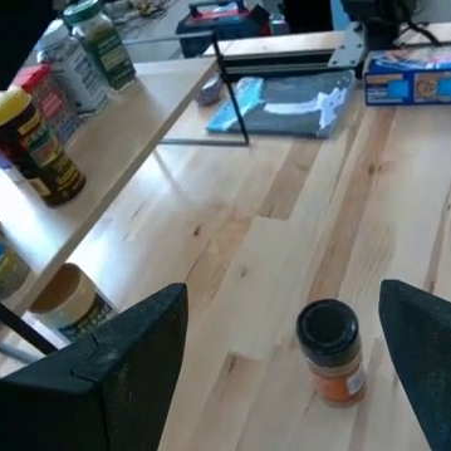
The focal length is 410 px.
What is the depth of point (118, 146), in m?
0.446
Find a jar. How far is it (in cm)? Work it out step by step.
Position in the image: (92, 25)
Edges: (88, 52), (117, 35)
Span in pixels = √((117 − 88)² + (52 − 35)²) = 34 px
True span ≈ 4.3 cm
Depth = focal length × true span / span in pixels = 410 × 4.3 / 34 = 51.9 cm
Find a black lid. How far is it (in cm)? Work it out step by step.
Position in the image: (327, 319)
Edges: (324, 300), (331, 365)
Span in pixels = √((331 − 324)² + (365 − 300)²) = 65 px
True span ≈ 4.6 cm
Depth = focal length × true span / span in pixels = 410 × 4.6 / 65 = 29.0 cm
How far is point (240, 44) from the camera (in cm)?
87.1
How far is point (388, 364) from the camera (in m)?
0.361
